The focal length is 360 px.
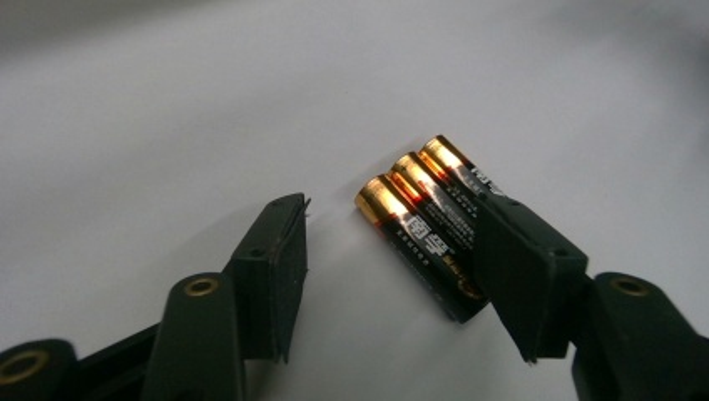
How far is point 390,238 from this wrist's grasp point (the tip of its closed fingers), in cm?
0.4

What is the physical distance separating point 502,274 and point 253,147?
89 mm

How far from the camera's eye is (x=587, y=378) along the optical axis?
0.204 ft

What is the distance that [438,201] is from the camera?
12.0 centimetres

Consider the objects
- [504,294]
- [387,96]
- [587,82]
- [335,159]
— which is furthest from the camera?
[587,82]

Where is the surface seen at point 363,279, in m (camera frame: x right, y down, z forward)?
(0.003, 0.024, 0.110)

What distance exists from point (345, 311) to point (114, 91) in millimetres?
112

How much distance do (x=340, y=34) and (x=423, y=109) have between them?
5.4 centimetres

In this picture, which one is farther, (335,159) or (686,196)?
(686,196)

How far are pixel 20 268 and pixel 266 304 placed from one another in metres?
0.076

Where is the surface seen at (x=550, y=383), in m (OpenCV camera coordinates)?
(0.057, 0.053, 0.105)

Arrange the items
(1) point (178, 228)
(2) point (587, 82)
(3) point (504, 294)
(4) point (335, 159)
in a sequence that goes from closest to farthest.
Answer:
1. (3) point (504, 294)
2. (1) point (178, 228)
3. (4) point (335, 159)
4. (2) point (587, 82)

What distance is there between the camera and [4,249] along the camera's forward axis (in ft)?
0.315

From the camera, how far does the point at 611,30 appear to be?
8.35 inches

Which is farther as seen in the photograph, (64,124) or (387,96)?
(387,96)

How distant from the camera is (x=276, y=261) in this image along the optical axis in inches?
2.67

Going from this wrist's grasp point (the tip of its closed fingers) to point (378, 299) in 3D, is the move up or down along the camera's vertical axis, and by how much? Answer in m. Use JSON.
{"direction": "down", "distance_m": 0.022}

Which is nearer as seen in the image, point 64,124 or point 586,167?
point 64,124

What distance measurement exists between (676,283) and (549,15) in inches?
6.20

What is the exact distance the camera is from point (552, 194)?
0.464ft

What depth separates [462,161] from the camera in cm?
12.9

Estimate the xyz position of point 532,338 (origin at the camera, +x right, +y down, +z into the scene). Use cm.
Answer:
(3.5, 2.7, 7.1)

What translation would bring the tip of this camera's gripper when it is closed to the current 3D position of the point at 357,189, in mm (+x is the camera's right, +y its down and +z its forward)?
(-9, -11, 12)

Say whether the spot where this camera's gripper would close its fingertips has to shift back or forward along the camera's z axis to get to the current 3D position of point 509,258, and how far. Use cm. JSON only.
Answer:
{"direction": "back", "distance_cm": 3.5}

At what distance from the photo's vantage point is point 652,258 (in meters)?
0.135

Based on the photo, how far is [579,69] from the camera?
7.37 inches

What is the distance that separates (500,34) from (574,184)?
93 mm
